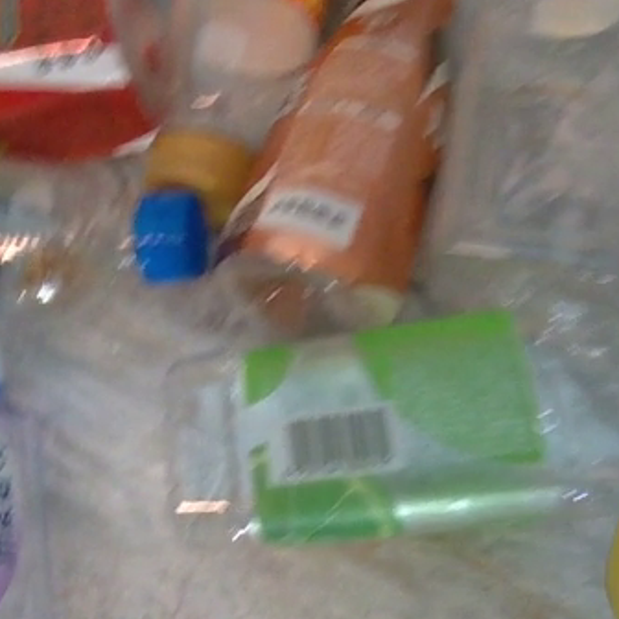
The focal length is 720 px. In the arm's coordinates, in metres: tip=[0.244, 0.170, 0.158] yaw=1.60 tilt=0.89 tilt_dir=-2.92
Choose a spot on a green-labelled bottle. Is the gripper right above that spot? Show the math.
Green-labelled bottle: pixel (393, 420)
Where the gripper would land: (363, 584)
Error right in the image: about 0.016 m
Error up in the image: about 0.037 m
Image right, in the arm's axes = (cos(yaw), sin(yaw)) = (cos(1.60), sin(1.60)) = (-0.029, 1.000)
Image up, in the arm's axes = (-sin(yaw), cos(yaw)) = (-1.000, -0.029)
Move = error right * image right + error up * image up = 0.016 * (-0.029, 1.000) + 0.037 * (-1.000, -0.029) = (-0.037, 0.015) m
Target = tip + move = (0.244, 0.170) + (-0.037, 0.015) = (0.207, 0.185) m
Distance to move = sqrt((-0.037)^2 + 0.015^2) = 0.040 m
Lined up (within 0.02 m)? 0.040 >= 0.02, so no
